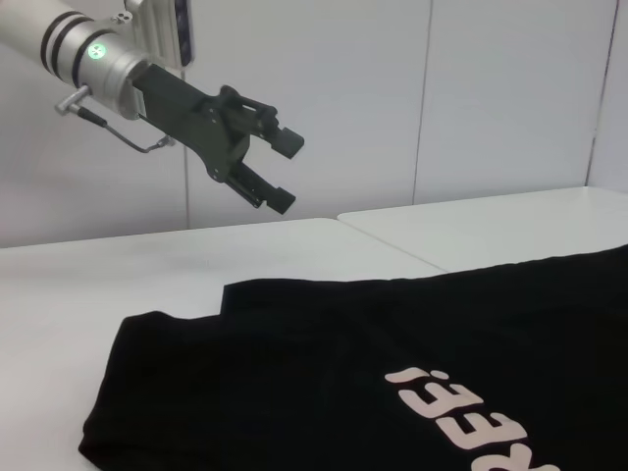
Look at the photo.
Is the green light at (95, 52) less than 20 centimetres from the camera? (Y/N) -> N
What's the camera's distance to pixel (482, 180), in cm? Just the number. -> 110.3
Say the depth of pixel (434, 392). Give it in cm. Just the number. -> 42.4
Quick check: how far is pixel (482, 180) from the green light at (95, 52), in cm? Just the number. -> 76.3
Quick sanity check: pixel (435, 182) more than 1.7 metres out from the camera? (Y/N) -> N
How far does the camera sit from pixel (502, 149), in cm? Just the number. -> 110.2
